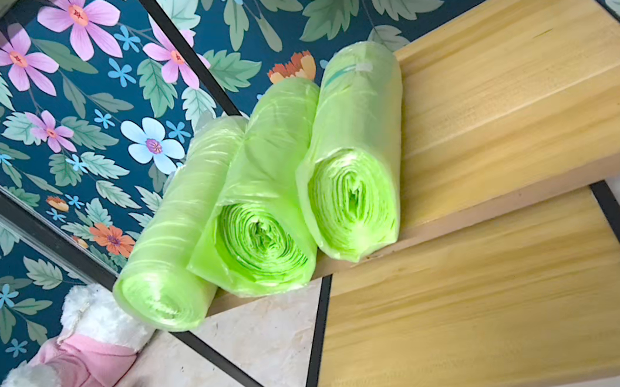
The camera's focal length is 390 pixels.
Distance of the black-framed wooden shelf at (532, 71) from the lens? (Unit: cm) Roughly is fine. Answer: Approximately 21 centimetres
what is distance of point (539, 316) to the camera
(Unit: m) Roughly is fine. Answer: Approximately 0.28 metres
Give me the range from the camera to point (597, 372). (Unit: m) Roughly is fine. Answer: Approximately 0.23 metres
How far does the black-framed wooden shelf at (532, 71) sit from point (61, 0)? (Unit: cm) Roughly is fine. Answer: Approximately 50 centimetres
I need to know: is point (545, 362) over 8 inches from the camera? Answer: Yes
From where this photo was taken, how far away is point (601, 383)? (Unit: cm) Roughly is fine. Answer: Approximately 23 centimetres
